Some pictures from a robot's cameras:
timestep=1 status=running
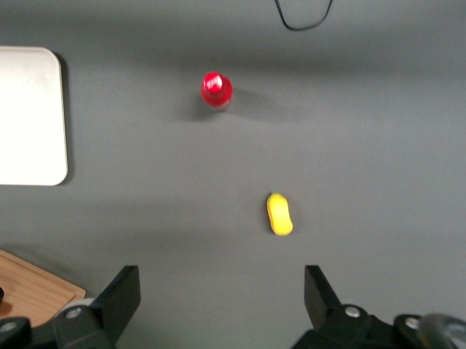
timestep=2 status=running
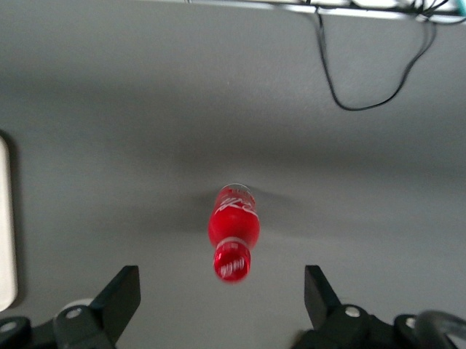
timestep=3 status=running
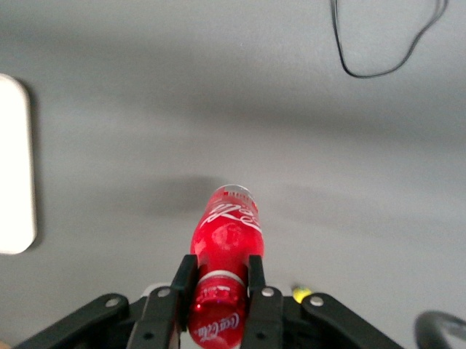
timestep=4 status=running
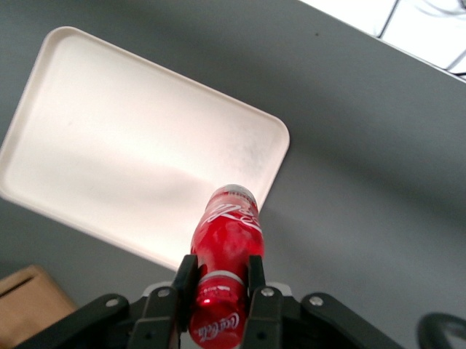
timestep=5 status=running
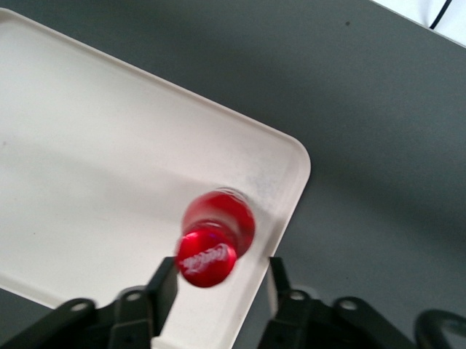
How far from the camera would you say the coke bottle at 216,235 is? The coke bottle at 216,235 sits about 149 mm away.
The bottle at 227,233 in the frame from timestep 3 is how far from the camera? That's 174 mm.
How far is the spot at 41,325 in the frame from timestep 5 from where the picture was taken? Approximately 93 mm.
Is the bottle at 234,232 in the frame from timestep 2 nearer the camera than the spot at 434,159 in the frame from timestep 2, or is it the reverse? The bottle at 234,232 in the frame from timestep 2.
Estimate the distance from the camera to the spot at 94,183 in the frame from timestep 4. Roughly 421 mm from the viewpoint.
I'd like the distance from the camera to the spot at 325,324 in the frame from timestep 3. Roughly 91 mm.
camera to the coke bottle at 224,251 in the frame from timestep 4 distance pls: Close to 158 mm.
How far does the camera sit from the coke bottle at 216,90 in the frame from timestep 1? The coke bottle at 216,90 in the frame from timestep 1 sits about 380 mm away.
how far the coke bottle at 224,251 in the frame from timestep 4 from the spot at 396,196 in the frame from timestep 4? Somewhere around 374 mm.
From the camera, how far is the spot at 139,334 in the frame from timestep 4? Roughly 80 mm.
